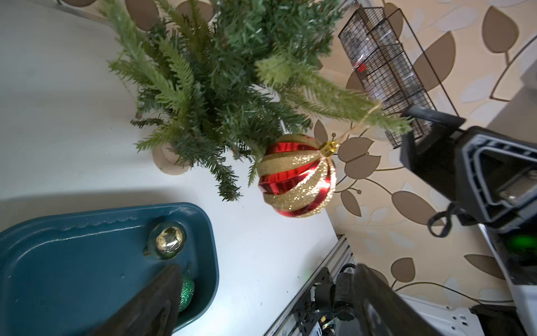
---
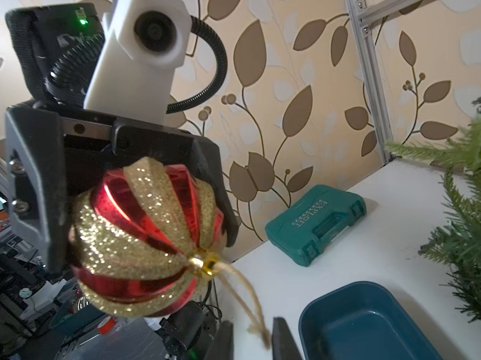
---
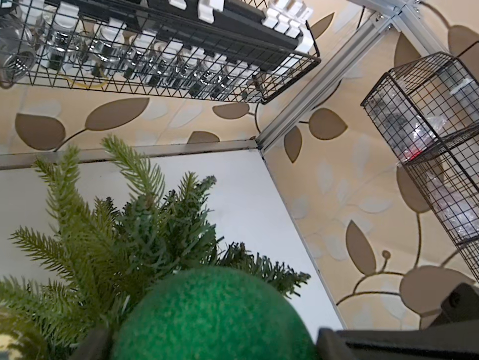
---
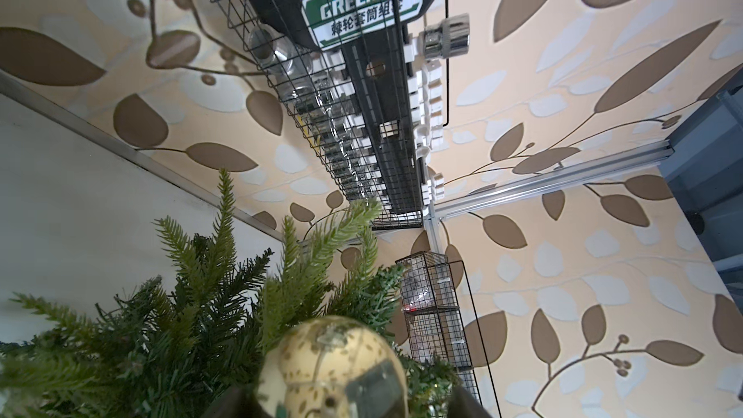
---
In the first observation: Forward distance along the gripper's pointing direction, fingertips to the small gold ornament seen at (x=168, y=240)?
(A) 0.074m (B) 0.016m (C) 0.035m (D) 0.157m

(D)

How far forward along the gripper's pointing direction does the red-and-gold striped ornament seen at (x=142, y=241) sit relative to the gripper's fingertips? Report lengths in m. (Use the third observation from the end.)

0.013m

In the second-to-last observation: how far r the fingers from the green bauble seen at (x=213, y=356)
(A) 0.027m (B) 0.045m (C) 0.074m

(A)

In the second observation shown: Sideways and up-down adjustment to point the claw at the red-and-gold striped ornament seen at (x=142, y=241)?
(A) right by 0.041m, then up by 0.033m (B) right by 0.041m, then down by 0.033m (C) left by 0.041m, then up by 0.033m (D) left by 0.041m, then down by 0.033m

(C)

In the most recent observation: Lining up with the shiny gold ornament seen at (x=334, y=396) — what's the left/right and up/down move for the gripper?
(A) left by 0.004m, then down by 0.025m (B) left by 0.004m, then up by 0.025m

(B)

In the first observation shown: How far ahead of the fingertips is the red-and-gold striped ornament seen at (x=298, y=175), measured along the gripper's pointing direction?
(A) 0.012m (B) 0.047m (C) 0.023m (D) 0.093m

(D)

